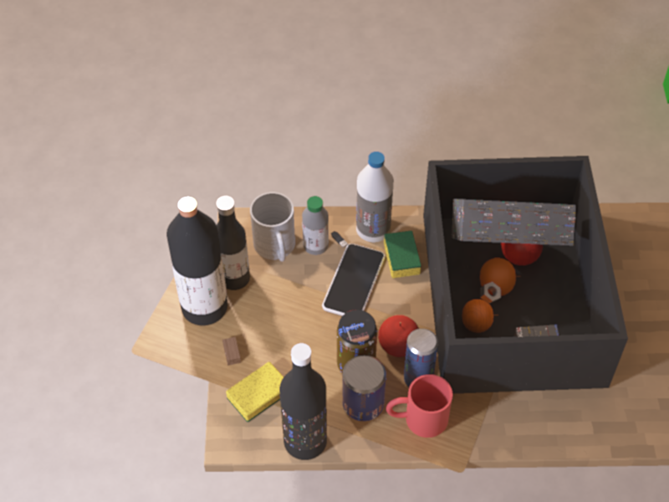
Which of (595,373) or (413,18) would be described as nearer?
(595,373)

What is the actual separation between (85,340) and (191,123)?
767 mm

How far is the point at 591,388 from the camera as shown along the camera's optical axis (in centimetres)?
210.4

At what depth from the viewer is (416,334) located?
201.5 cm

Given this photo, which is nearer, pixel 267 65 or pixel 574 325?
pixel 574 325

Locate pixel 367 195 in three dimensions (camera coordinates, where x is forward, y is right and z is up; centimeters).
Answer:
(218.1, 6.1, 10.3)

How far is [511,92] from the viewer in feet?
11.47

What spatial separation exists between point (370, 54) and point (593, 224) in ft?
5.24

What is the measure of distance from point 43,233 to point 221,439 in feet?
4.42

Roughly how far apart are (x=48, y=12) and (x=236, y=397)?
2.05m

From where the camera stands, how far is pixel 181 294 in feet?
6.96

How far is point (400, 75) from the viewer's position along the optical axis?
11.606ft

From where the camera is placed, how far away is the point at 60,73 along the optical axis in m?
3.54

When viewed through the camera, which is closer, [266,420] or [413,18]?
[266,420]

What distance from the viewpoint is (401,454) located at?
203.1cm

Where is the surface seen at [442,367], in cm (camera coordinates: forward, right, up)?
(206.9, 19.0, -20.5)

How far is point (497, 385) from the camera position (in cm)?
208.0
